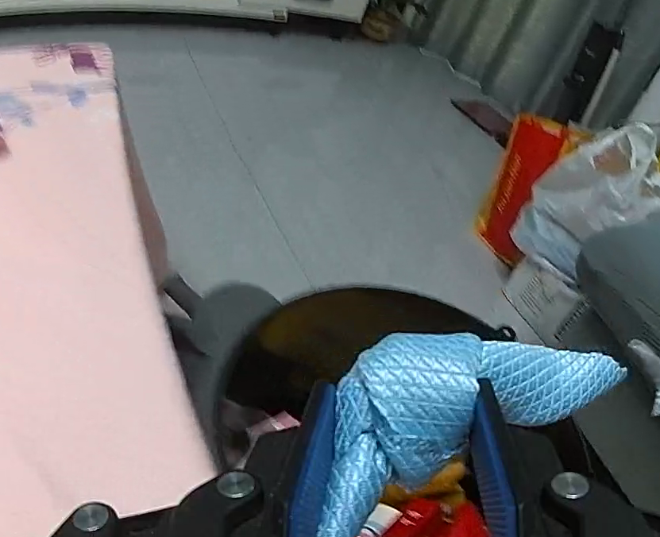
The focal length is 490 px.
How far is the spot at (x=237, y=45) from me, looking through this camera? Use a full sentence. Looking through the camera, the spot at (x=237, y=45) is about 1719 mm away.
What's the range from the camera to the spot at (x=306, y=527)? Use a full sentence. Looking through the camera, the spot at (x=306, y=527) is about 82 mm away.
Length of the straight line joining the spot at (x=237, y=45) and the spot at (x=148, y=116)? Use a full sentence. The spot at (x=148, y=116) lies at a distance from the spot at (x=237, y=45) of about 738 mm.
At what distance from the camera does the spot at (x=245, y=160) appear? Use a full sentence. The depth of the spot at (x=245, y=160) is 1123 mm.
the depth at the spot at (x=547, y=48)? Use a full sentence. The range from the camera to the spot at (x=547, y=48) is 1975 mm.
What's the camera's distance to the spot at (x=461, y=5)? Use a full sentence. The picture puts the spot at (x=461, y=5) at a depth of 2349 mm.
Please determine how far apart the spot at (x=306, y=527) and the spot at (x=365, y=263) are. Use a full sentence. In the real scene, the spot at (x=306, y=527) and the spot at (x=365, y=263) are separated by 899 mm, point to point.
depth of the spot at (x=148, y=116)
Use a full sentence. The distance between the lens and the spot at (x=148, y=116) is 1154 mm.
